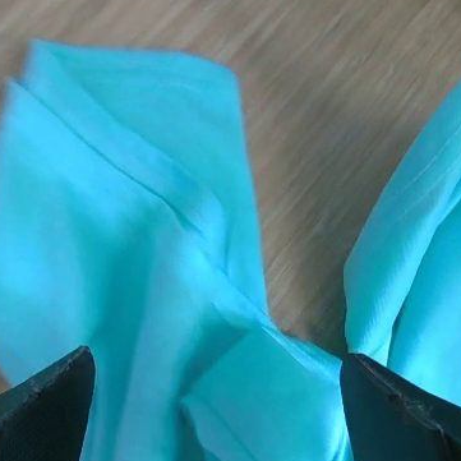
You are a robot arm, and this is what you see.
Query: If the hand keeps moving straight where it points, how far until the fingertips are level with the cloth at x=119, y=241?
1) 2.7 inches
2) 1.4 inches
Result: 1
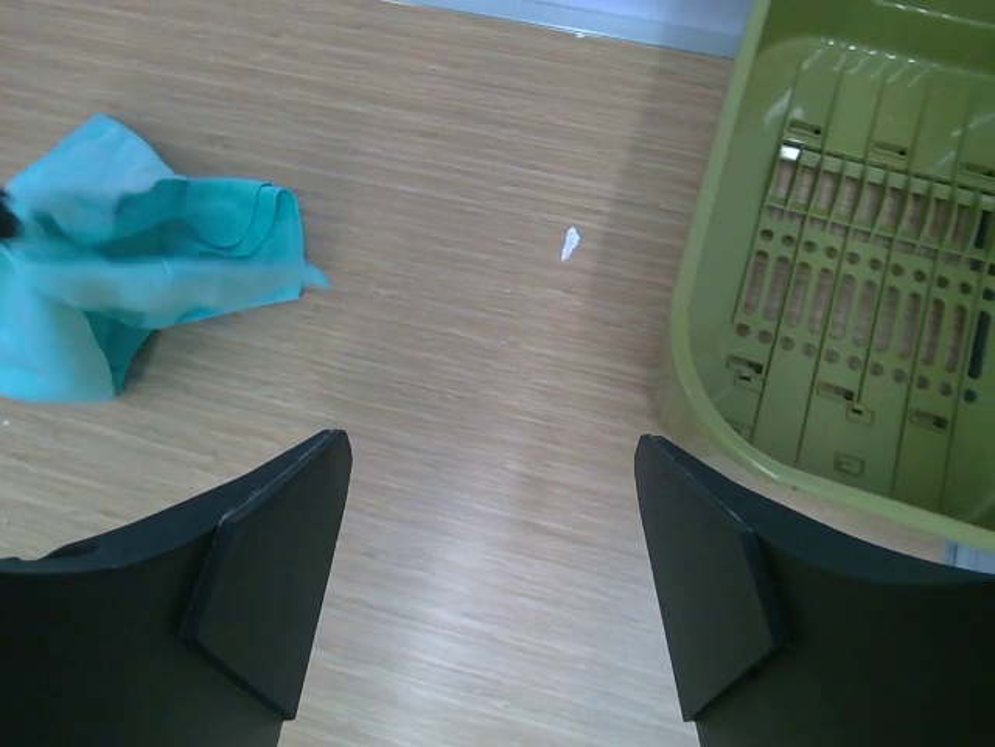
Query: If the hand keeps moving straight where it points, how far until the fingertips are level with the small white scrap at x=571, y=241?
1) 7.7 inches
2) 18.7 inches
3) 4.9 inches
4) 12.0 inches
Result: 4
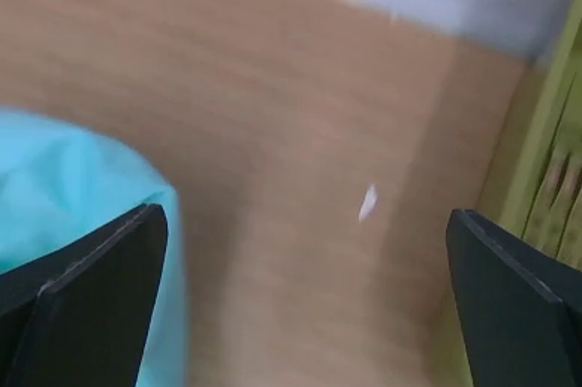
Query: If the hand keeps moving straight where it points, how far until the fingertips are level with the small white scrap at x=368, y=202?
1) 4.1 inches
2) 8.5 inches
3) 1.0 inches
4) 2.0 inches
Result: 2
